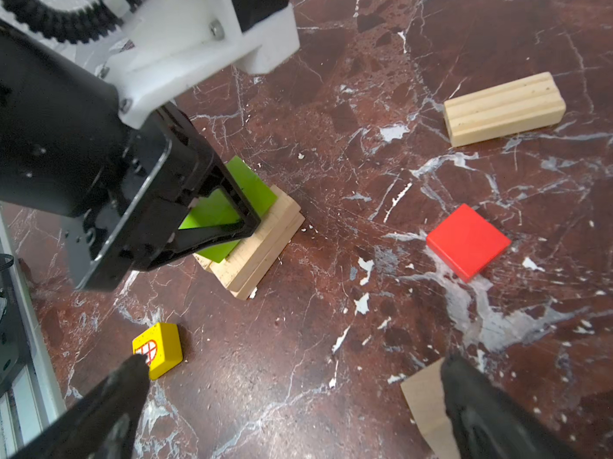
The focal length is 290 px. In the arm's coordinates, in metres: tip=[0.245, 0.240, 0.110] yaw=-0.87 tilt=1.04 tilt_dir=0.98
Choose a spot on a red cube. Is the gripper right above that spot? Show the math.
Red cube: at (466, 241)
Where the gripper would land: (363, 371)
Offset right in the image ~ 0.069 m
Offset up in the image ~ 0.059 m
Image right, in the arm's axes = (cos(yaw), sin(yaw)) = (cos(-0.87), sin(-0.87)) = (0.645, -0.764)
Image up, in the arm's axes = (-sin(yaw), cos(yaw)) = (0.764, 0.645)
Move = offset right * image right + offset up * image up = 0.069 * (0.645, -0.764) + 0.059 * (0.764, 0.645) = (0.090, -0.015) m
New position = tip + move = (0.245, 0.240) + (0.090, -0.015) = (0.335, 0.225) m
Length of the move = sqrt(0.090**2 + (-0.015)**2) = 0.091 m
Lined up (within 0.02 m)? 0.091 >= 0.02, so no
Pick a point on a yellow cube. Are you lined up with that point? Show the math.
Yellow cube: at (156, 344)
Where the gripper would land: (363, 371)
Offset right in the image ~ -0.149 m
Offset up in the image ~ 0.019 m
Image right, in the arm's axes = (cos(yaw), sin(yaw)) = (cos(-0.87), sin(-0.87)) = (0.645, -0.764)
Image up, in the arm's axes = (-sin(yaw), cos(yaw)) = (0.764, 0.645)
Move = offset right * image right + offset up * image up = -0.149 * (0.645, -0.764) + 0.019 * (0.764, 0.645) = (-0.082, 0.126) m
New position = tip + move = (0.245, 0.240) + (-0.082, 0.126) = (0.163, 0.366) m
Length of the move = sqrt((-0.082)**2 + 0.126**2) = 0.150 m
Lined up (within 0.02 m)? 0.150 >= 0.02, so no
